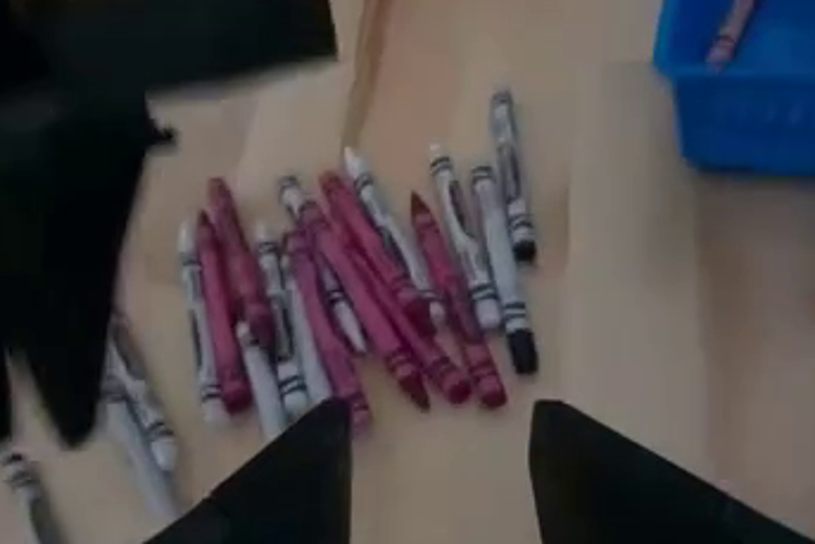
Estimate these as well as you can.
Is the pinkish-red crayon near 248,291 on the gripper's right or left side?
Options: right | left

left

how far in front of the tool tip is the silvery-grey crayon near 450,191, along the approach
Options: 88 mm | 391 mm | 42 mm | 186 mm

186 mm

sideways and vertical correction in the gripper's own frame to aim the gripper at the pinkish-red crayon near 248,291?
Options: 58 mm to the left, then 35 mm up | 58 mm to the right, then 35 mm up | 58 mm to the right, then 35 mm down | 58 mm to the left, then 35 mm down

58 mm to the left, then 35 mm down

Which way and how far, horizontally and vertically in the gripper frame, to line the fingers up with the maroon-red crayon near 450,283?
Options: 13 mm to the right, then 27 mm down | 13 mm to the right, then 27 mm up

13 mm to the right, then 27 mm down

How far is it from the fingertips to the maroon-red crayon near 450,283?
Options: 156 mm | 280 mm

156 mm

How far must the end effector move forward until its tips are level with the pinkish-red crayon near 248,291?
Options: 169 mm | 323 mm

169 mm

